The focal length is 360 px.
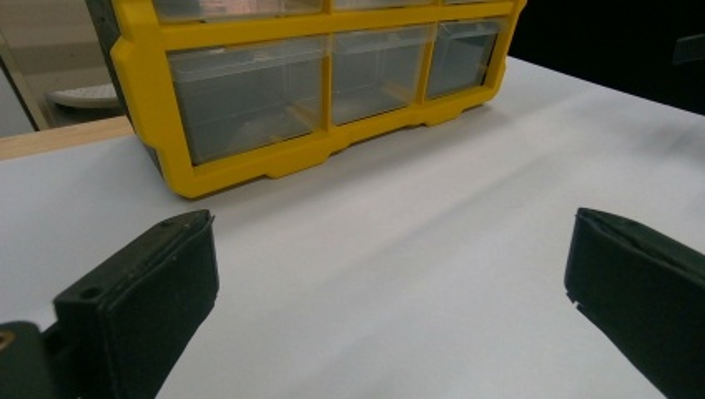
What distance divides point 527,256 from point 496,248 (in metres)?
0.021

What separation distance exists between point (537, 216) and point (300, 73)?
0.715 feet

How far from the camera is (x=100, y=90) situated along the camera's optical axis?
1331mm

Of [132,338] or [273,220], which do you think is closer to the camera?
[132,338]

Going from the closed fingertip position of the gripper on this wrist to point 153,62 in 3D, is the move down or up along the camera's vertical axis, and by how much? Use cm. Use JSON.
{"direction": "up", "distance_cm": 8.4}

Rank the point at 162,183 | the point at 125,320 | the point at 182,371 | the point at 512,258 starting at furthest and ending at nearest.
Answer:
the point at 162,183, the point at 512,258, the point at 182,371, the point at 125,320

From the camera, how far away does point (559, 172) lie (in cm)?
34.4

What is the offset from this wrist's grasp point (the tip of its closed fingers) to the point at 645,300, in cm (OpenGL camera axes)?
(4.6, -1.2, 4.6)

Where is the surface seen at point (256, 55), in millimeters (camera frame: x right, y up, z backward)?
(-63, 95, -238)

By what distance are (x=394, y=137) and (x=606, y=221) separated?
307 millimetres

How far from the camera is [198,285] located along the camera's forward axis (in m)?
0.083

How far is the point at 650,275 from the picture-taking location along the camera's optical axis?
67mm

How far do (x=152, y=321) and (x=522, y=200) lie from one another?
29.6cm

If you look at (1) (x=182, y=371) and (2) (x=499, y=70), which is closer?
(1) (x=182, y=371)

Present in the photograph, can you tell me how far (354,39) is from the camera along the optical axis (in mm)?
282

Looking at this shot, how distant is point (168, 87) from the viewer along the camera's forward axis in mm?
212

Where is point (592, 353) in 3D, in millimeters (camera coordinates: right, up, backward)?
(129, -83, -193)

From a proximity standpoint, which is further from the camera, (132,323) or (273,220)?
(273,220)

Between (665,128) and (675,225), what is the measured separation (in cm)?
22.6

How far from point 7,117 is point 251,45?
4.161 feet

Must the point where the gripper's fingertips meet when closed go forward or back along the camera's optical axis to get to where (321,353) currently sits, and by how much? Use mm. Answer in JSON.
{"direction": "forward", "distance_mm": 69}

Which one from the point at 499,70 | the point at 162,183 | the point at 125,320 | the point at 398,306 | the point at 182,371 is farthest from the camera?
the point at 499,70

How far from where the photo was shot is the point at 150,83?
0.204 metres

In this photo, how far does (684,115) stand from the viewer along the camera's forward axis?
0.481m

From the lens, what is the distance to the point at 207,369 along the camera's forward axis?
171 millimetres

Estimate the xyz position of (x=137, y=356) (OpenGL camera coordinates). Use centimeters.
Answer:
(-3.9, -2.8, -6.4)

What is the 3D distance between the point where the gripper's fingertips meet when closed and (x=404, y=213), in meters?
0.166
